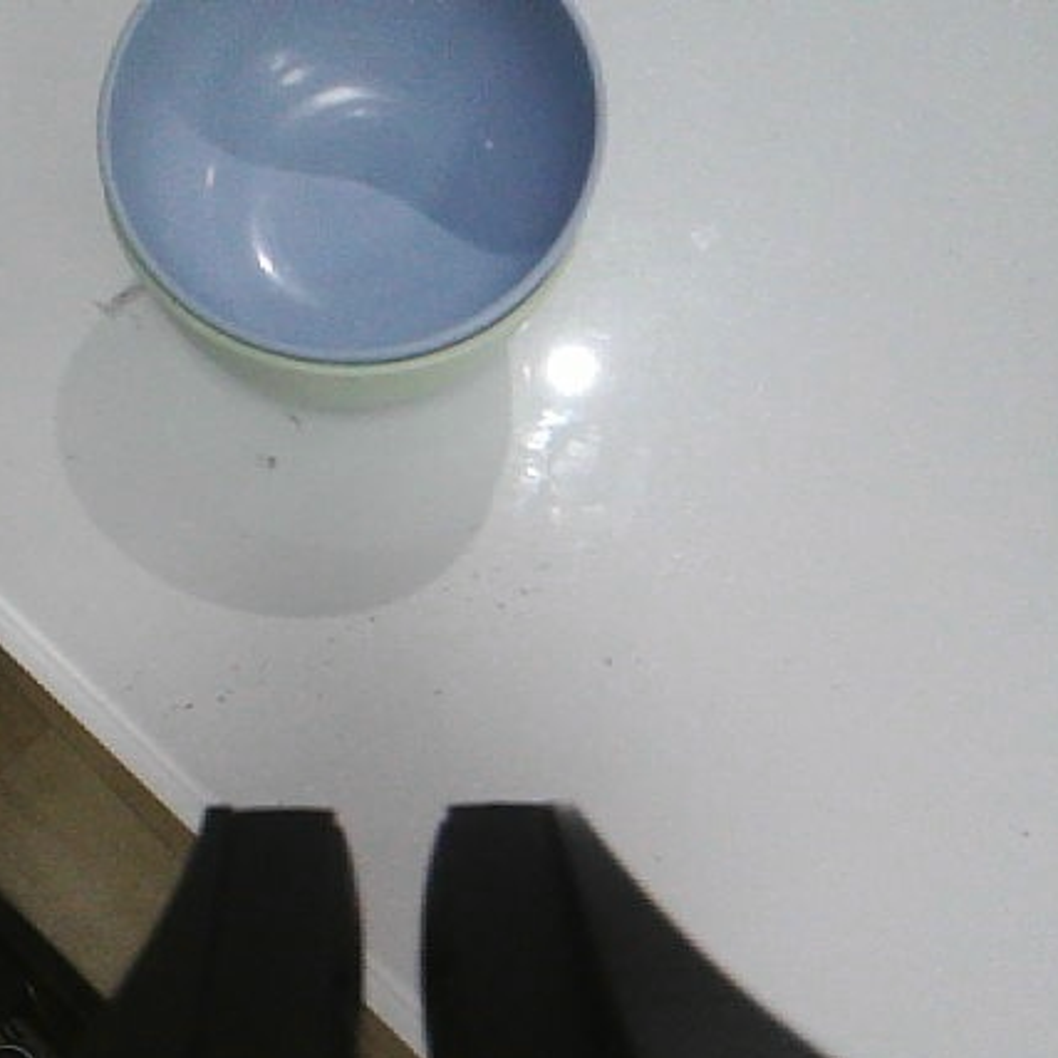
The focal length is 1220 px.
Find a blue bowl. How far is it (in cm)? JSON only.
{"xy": [350, 184], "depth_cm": 38.4}
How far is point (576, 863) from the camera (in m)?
0.102
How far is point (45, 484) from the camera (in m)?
0.367
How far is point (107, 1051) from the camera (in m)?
0.081
